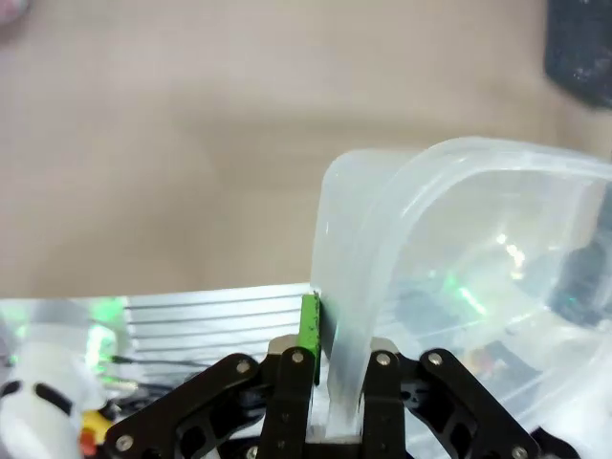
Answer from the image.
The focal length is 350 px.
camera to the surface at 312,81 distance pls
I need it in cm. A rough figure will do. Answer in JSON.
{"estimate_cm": 30}

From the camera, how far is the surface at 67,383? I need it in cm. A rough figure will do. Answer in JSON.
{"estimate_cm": 34}

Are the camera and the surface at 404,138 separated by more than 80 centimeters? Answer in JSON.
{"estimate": false}

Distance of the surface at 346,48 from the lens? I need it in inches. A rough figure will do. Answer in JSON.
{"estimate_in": 12}

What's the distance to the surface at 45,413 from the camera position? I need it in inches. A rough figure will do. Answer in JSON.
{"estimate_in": 11}

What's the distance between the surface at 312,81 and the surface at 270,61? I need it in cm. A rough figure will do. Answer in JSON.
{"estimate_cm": 4}

